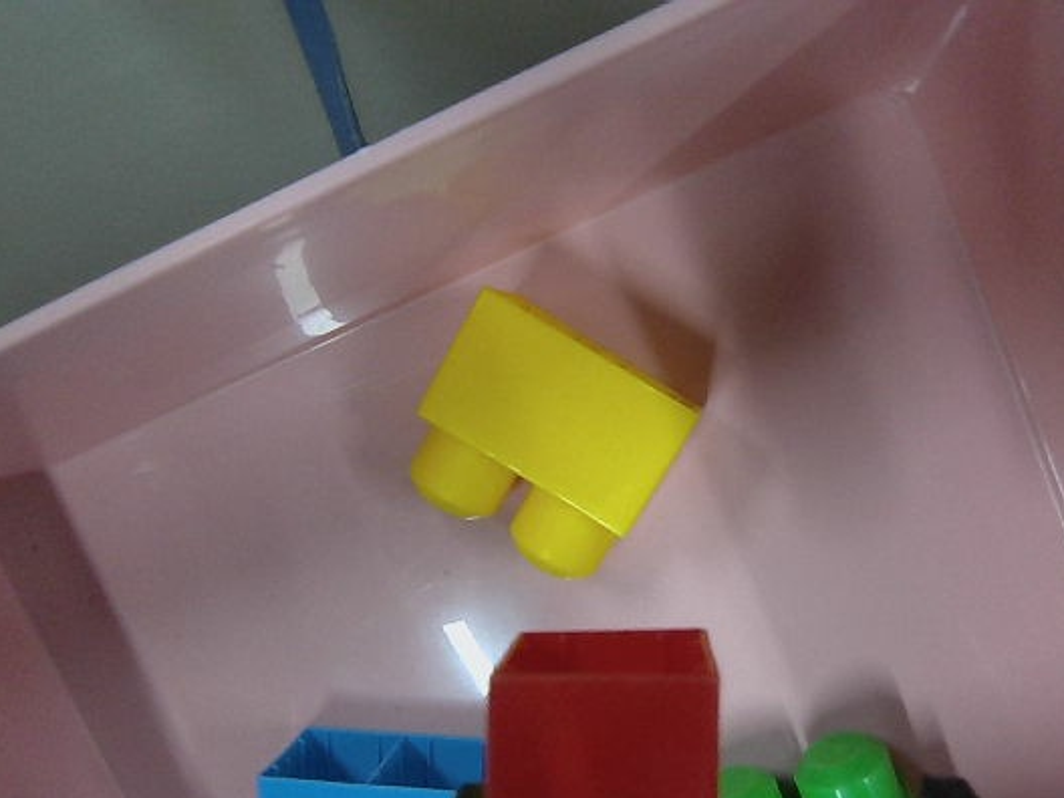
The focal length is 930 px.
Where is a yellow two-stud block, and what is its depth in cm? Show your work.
Location: (526, 402)
Edges: (436, 376), (648, 501)
Span in pixels = √((648 − 436)² + (501 − 376)²) = 246 px
Real span ≈ 6.3 cm
Distance from the camera = focal length × real span ÷ span in pixels = 930 × 6.3 ÷ 246 = 23.8 cm
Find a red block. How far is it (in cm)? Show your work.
Location: (603, 716)
Edges: (486, 788), (716, 788)
Span in pixels = 716 − 486 = 230 px
Real span ≈ 3.5 cm
Distance from the camera = focal length × real span ÷ span in pixels = 930 × 3.5 ÷ 230 = 14.2 cm
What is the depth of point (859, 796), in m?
0.248
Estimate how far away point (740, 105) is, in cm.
21.2
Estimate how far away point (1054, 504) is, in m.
0.257
